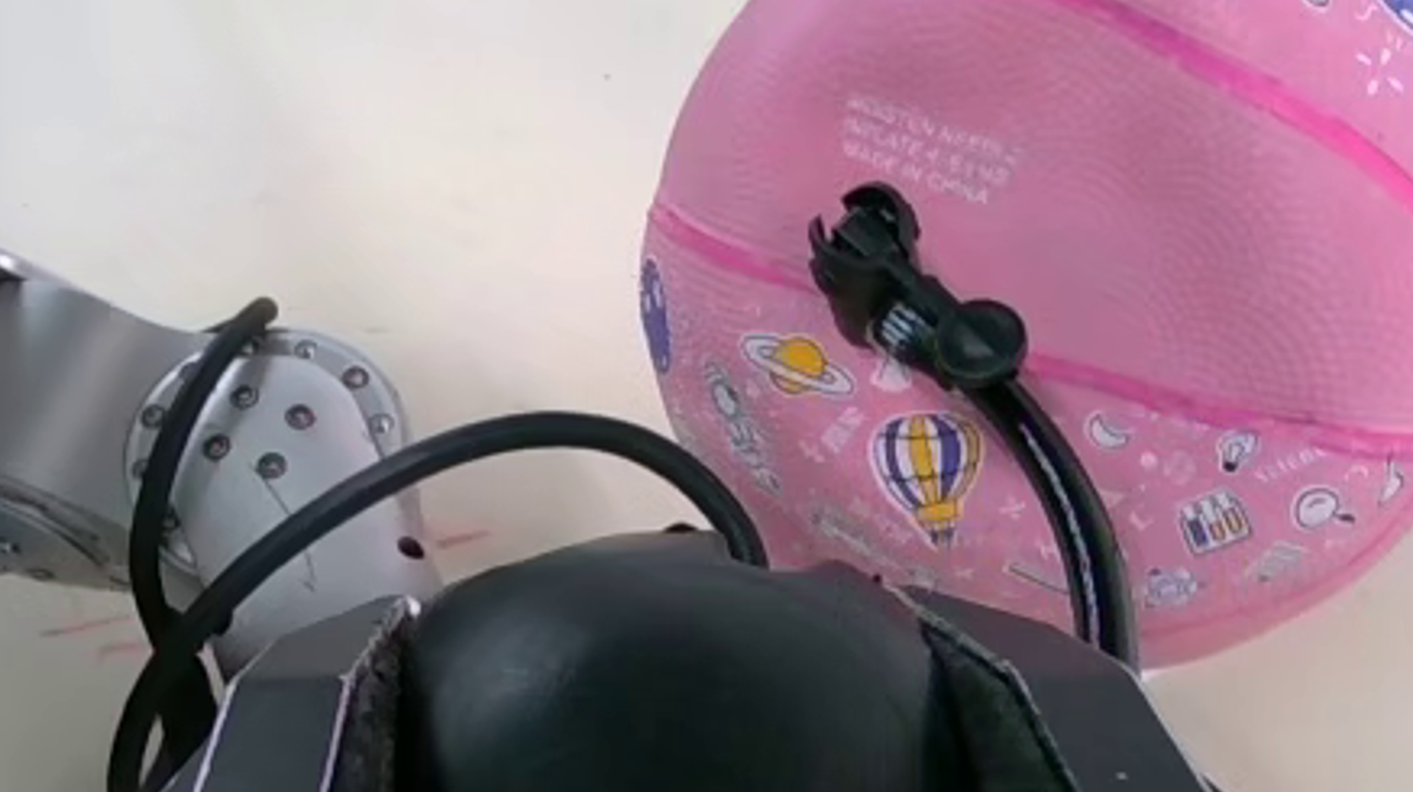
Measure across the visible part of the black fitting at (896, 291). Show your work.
Real size: about 3.9 cm
Edges: (834, 227), (988, 385)
Apparent size = sqrt((988 - 834)^2 + (385 - 227)^2) = 221 px
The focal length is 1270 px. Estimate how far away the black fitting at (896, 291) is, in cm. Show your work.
Distance = focal length * real size / apparent size = 1270 * 3.9 / 221 = 22.4 cm
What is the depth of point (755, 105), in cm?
25.4
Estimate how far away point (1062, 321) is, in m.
0.218
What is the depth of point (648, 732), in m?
0.073
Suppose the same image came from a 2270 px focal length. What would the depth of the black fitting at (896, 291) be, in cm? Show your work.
Distance = focal length * real size / apparent size = 2270 * 3.9 / 221 = 40.1 cm
